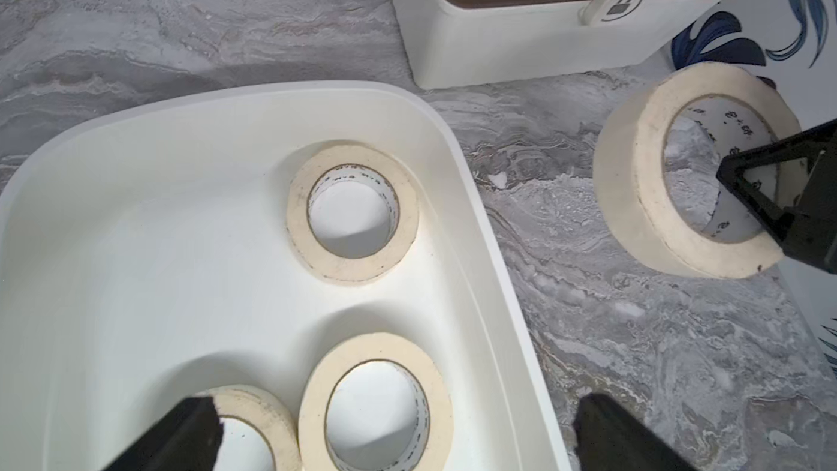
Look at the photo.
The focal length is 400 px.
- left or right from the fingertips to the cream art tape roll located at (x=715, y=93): right
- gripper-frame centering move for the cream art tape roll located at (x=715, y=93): 19.1 centimetres right; 2.9 centimetres up
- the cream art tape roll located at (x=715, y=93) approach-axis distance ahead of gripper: 17.8 centimetres
